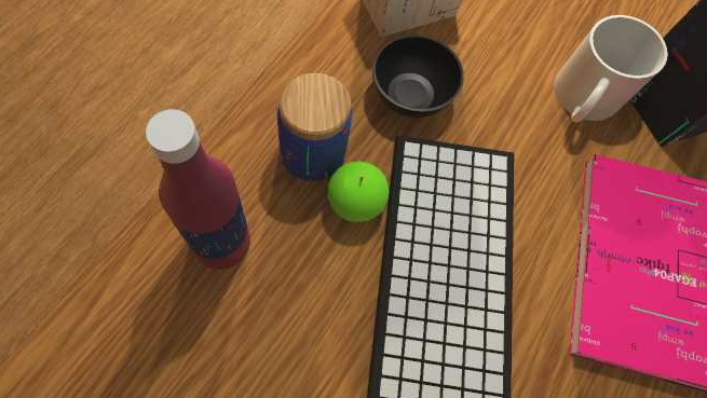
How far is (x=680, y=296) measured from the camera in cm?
54.1

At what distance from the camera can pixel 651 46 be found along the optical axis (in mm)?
590

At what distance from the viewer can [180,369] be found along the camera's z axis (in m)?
0.484

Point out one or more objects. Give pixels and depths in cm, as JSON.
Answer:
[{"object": "bottle", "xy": [198, 192], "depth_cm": 37.2}, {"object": "jar", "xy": [313, 125], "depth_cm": 47.6}, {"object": "mug", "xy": [621, 53], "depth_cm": 62.6}]

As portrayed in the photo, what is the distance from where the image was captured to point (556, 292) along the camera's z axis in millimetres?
549

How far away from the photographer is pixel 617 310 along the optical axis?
20.83 inches

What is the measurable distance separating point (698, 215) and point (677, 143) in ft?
0.317

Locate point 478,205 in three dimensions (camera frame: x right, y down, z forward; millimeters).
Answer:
(129, 7, 558)

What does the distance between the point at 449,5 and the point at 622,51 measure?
0.662 feet

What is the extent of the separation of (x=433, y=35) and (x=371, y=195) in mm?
260

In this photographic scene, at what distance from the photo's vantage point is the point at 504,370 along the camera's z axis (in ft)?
1.642

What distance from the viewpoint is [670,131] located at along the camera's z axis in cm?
60.6

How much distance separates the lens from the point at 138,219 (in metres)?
0.534

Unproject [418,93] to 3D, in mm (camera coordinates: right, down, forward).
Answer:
(74, -123, 620)

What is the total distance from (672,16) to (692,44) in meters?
0.186
